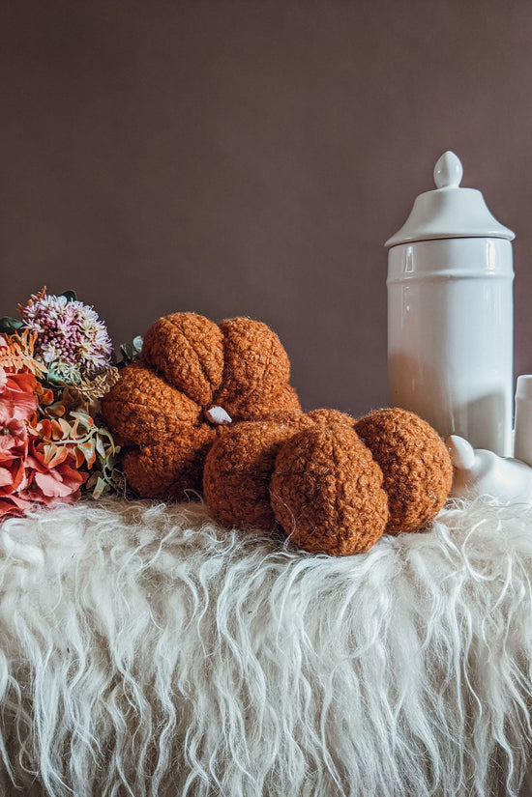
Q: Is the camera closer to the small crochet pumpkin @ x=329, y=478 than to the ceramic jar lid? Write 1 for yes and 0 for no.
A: 1
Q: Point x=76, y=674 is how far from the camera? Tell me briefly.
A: 66.5cm, roughly.
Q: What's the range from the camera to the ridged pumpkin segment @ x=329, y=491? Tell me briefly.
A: Approximately 70.1cm.
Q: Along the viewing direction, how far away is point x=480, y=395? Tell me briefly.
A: 92.9cm or so.
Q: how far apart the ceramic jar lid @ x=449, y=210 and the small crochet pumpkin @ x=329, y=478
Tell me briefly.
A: Looks like 35.9cm.
